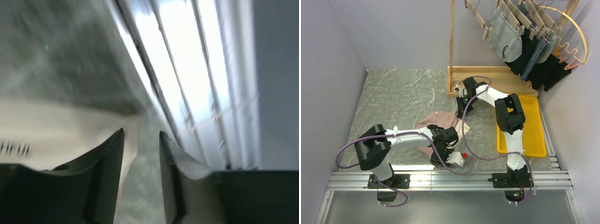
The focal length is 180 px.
Q1. Any idea how far the cream waistband near (56, 126) is from the point at (73, 124), in cm?
A1. Straight line: 1.3 cm.

Q2. How far off is the point at (249, 51) from whoever took this picture, in cm?
A2. Close to 15.7 cm.

Q3. How far away does the cream waistband near (56, 126) sit from the point where this was shot, in cm?
A3. It's about 15.1 cm away.

Q4. The point at (73, 124) is how far from the camera, in cm?
A4. 15.4 cm, roughly.

